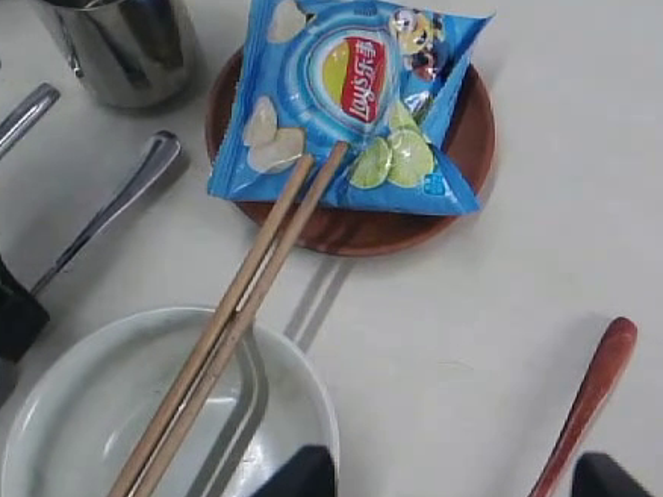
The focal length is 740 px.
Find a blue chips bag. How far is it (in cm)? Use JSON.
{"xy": [365, 73], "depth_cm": 36.4}
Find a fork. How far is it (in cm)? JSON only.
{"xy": [162, 155], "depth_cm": 39.8}
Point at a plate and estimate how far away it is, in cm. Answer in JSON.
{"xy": [344, 232], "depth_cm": 37.6}
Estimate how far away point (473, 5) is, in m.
0.443
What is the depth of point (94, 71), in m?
0.374
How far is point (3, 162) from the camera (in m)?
0.392
